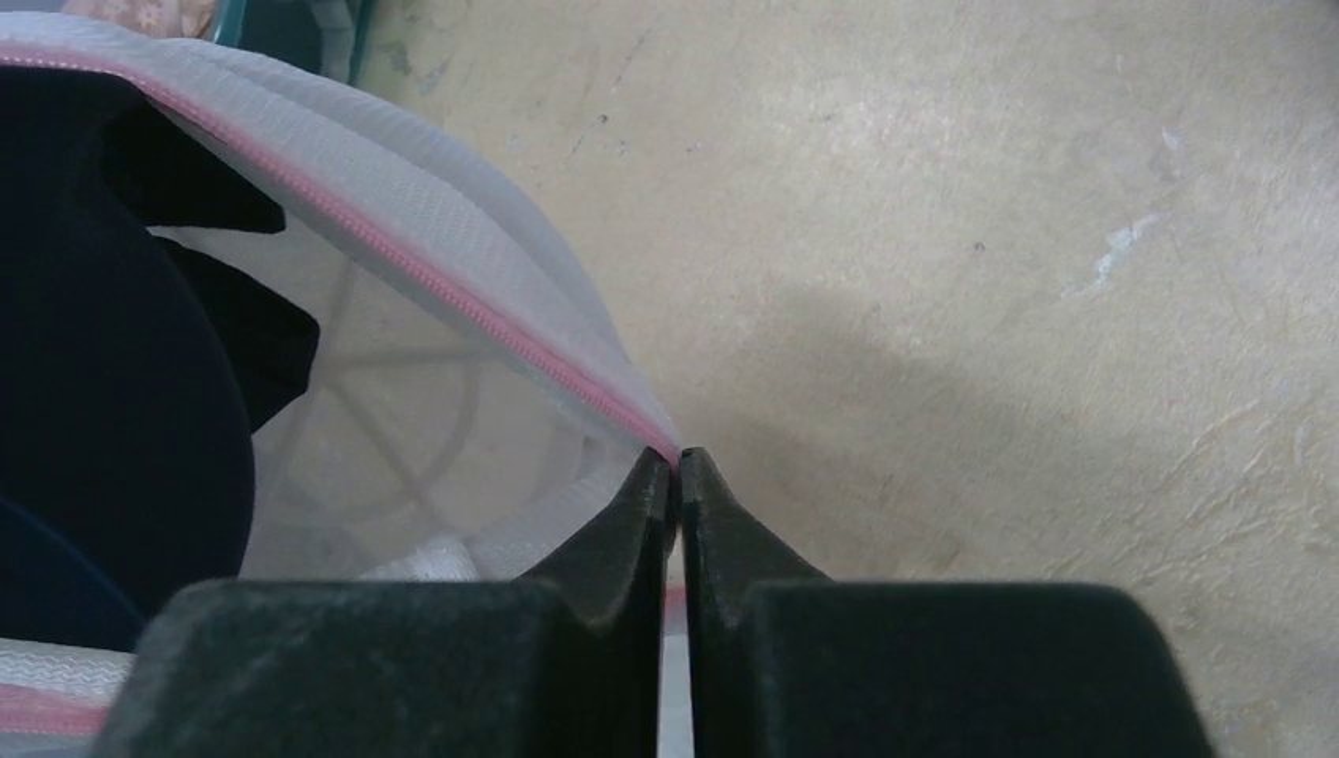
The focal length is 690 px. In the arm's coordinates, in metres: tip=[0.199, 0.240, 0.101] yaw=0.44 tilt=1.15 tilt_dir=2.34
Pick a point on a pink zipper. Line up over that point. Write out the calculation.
Pink zipper: pixel (490, 316)
Spot straight below the gripper: (840, 471)
Offset right in the picture ≈ -0.010 m
Offset up in the picture ≈ 0.024 m
Picture right, in the arm's axes = (cos(yaw), sin(yaw)) = (cos(0.44), sin(0.44)) = (0.905, 0.426)
Picture up, in the arm's axes = (-sin(yaw), cos(yaw)) = (-0.426, 0.905)
Move = offset right * picture right + offset up * picture up = -0.010 * (0.905, 0.426) + 0.024 * (-0.426, 0.905) = (-0.019, 0.017) m
Goal = tip + move = (0.199, 0.240) + (-0.019, 0.017) = (0.180, 0.257) m
Distance to move = sqrt((-0.019)^2 + 0.017^2) = 0.025 m
Lined up before moving (within 0.02 m)? 0.025 >= 0.02, so no
